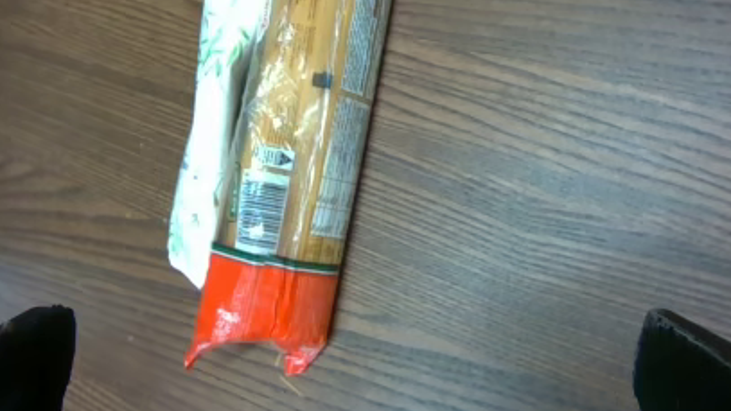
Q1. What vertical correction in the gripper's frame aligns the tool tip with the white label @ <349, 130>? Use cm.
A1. The up/down offset of the white label @ <349, 130> from the tool axis, in gripper coordinates, is 7.4 centimeters down.

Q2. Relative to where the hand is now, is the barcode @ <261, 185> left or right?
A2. Left.

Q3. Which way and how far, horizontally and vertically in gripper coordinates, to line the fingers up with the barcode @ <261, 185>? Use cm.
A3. The alignment correction needed for the barcode @ <261, 185> in gripper coordinates is 5.0 centimeters to the left and 9.2 centimeters down.

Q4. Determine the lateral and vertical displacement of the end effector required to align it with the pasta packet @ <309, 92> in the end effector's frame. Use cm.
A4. The gripper should go 2.5 centimeters to the left and 4.9 centimeters down.

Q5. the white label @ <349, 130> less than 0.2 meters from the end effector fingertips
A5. Nope

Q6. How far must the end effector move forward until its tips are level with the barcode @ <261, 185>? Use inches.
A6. 8.1 inches forward.

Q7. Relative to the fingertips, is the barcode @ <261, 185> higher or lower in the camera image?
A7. The barcode @ <261, 185> is higher in the camera image.

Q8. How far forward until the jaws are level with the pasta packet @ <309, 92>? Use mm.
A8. Something like 238 millimeters.

